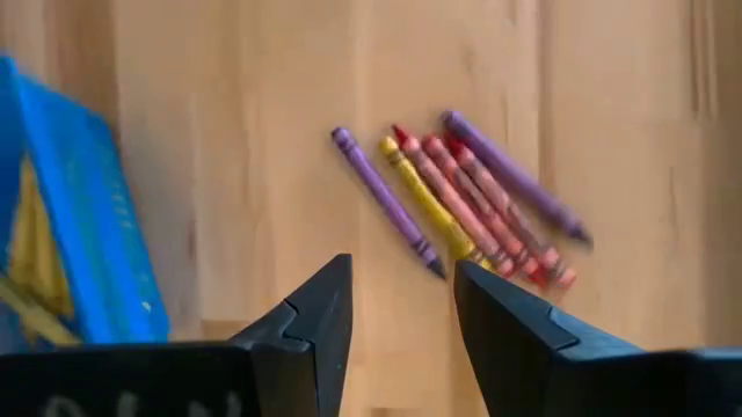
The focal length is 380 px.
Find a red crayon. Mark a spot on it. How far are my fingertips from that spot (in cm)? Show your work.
Where the fingertips would meet: pixel (413, 272), depth ≈ 10.9 cm
Red crayon: pixel (434, 146), depth ≈ 18.0 cm
Forward = object depth − fingertip depth = 18.0 − 10.9 = 7.1 cm
Right of the fingertips ≈ 1.7 cm
Down from the fingertips ≈ -4.8 cm
Total distance = √(forward² + right² + down²) = √(7.1² + 1.7² + (-4.8)²) = 8.7 cm
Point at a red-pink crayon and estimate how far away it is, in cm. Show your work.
Location: (434, 177)
Opposite edges: (394, 125), (510, 275)
Size in pixels = √((510 − 394)² + (275 − 125)²) = 190 px
True size ≈ 9.1 cm
Depth = focal length × true size / size in pixels = 380 × 9.1 / 190 = 18.2 cm
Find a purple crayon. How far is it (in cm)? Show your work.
Location: (343, 139)
Opposite edges: (336, 128), (443, 277)
Size in pixels = √((443 − 336)² + (277 − 128)²) = 183 px
True size ≈ 9.1 cm
Depth = focal length × true size / size in pixels = 380 × 9.1 / 183 = 18.9 cm
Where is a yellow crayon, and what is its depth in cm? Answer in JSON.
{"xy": [465, 250], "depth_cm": 17.9}
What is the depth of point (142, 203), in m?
0.207
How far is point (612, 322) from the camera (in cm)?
17.7
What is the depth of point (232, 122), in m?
0.199
